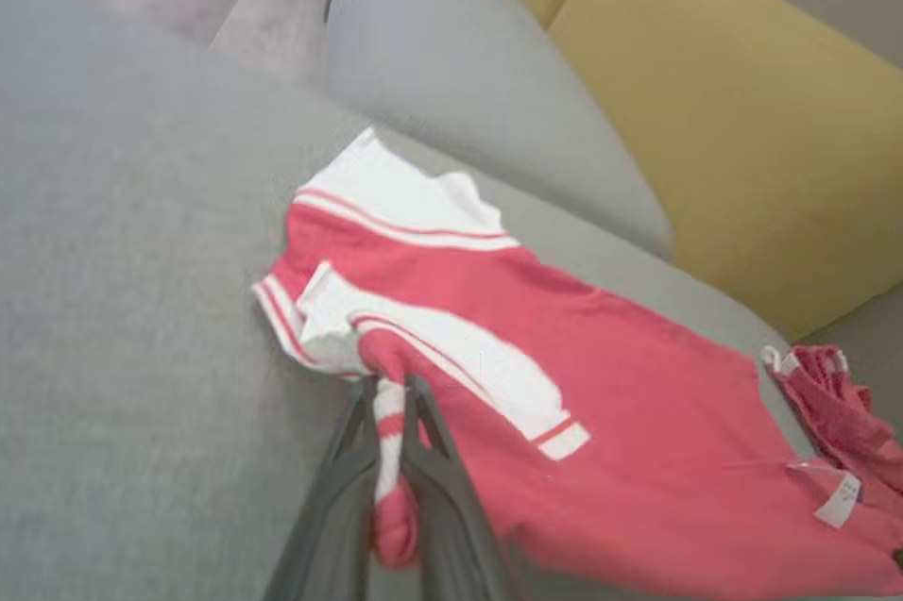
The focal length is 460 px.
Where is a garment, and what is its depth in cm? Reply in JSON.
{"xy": [647, 486], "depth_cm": 24.4}
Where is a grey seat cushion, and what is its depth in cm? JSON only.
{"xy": [446, 64], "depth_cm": 62.6}
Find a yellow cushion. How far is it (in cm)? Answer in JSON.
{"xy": [815, 165], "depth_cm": 62.3}
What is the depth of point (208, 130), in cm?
27.0
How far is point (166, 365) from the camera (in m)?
0.18
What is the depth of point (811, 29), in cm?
70.8
